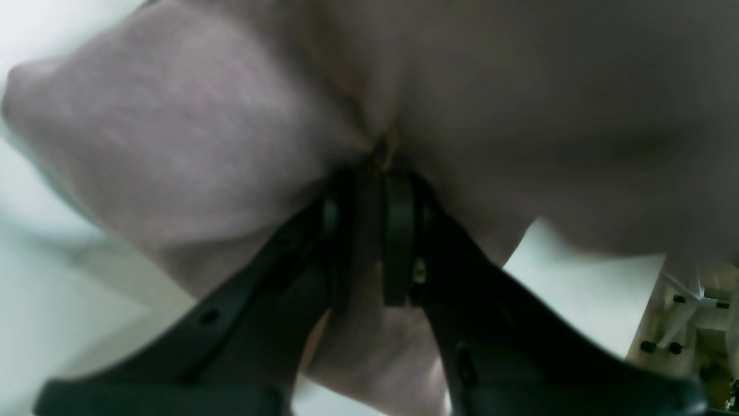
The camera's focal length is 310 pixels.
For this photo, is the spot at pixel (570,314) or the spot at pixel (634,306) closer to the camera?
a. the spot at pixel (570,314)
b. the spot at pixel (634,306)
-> a.
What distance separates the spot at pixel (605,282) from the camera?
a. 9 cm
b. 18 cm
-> b.
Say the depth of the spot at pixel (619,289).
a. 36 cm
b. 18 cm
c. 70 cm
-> b.
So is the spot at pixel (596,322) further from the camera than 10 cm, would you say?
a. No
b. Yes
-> b.
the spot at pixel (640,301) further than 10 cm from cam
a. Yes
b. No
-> a.
